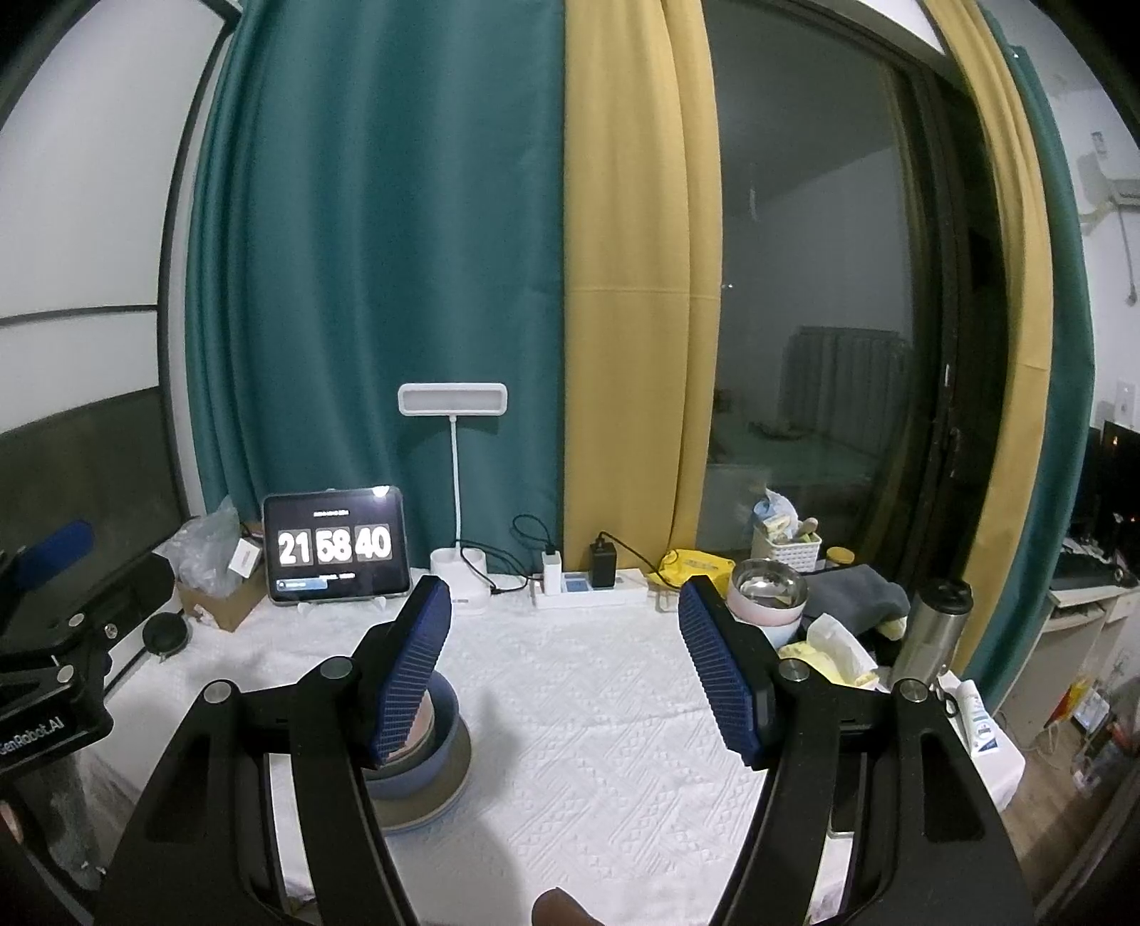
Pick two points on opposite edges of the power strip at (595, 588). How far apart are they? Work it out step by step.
Physical size ≈ 18.2 cm
Opposite edges: (532, 593), (648, 585)
Size in pixels = √((648 − 532)² + (593 − 585)²) = 116 px
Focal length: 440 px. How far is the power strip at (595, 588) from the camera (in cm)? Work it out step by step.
Depth = focal length × physical size / size in pixels = 440 × 18.2 / 116 = 69.0 cm
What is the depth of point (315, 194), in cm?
47.3
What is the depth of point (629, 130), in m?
0.48
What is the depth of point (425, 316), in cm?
57.8
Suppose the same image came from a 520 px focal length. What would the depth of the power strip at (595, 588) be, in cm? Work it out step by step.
Depth = focal length × physical size / size in pixels = 520 × 18.2 / 116 = 81.6 cm
